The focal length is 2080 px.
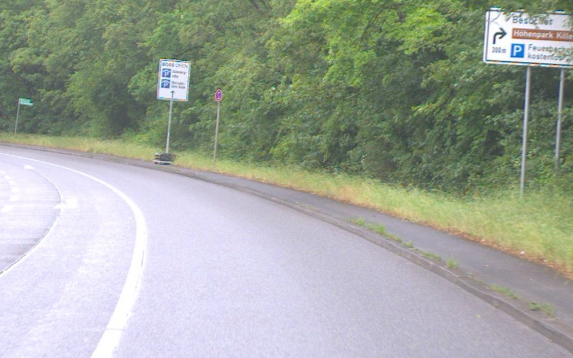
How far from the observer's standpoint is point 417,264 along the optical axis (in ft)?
82.0

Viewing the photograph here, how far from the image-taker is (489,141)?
4438 centimetres

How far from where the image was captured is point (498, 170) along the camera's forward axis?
43.0 m

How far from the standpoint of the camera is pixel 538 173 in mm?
39360

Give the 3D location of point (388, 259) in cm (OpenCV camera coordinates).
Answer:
(125, 98, 2555)

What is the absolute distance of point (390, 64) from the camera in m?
47.0

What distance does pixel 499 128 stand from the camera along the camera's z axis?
41278mm

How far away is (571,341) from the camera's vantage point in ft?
50.8

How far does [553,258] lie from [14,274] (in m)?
6.42

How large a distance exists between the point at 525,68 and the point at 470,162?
185 inches

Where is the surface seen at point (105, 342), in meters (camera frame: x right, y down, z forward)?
(-1.34, 1.20, 15.41)

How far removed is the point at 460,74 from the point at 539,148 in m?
3.16

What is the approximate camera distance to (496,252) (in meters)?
25.9

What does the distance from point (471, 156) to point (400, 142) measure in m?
9.92

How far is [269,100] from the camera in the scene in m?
76.2

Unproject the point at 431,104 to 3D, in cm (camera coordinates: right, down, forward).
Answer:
(320, -165, 4595)
